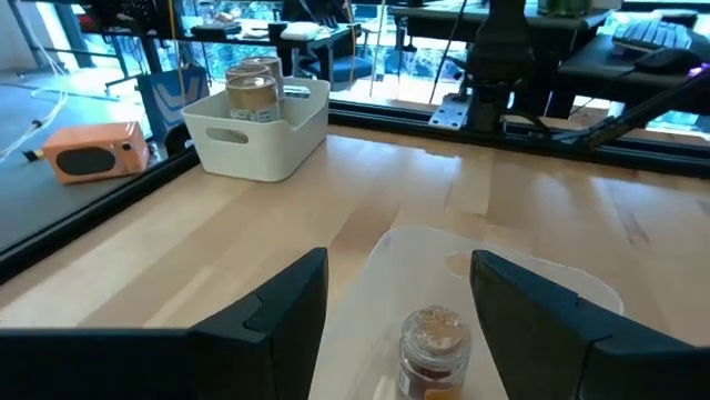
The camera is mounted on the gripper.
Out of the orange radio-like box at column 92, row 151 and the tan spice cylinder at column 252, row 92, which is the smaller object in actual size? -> The tan spice cylinder.
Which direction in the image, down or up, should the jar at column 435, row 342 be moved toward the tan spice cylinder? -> Up.
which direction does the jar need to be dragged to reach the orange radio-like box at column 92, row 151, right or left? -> Left.
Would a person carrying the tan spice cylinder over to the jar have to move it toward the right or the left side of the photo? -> Right.
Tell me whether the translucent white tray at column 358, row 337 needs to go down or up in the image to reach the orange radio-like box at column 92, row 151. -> Up.
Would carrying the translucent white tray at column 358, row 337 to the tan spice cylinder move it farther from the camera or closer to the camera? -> Farther.
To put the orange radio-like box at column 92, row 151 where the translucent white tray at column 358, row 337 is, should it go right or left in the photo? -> Right.
